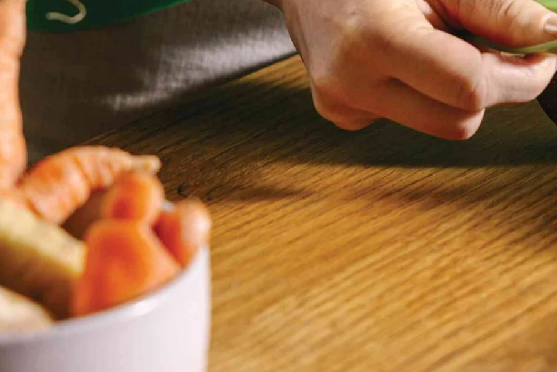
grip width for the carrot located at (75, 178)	2.2 cm
